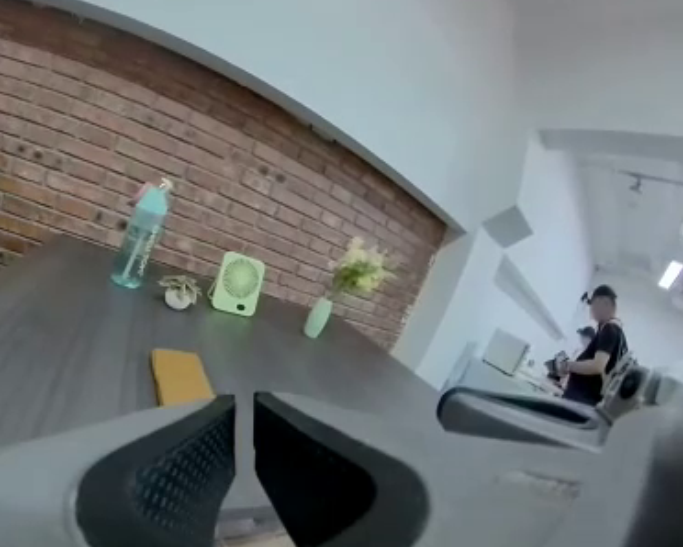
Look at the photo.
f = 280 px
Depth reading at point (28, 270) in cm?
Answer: It's about 31.4 cm away.
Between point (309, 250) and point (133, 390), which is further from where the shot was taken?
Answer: Point (309, 250), by depth.
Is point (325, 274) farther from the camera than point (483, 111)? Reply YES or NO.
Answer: NO.
